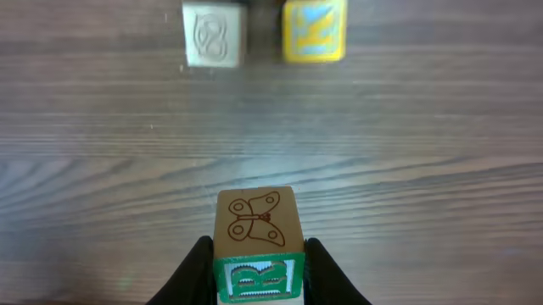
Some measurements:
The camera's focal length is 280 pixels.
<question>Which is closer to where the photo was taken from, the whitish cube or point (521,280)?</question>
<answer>The whitish cube</answer>
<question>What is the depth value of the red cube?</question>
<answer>I can't find the red cube in this picture.</answer>
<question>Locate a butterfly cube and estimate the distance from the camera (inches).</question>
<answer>(257,218), 3.8 inches</answer>
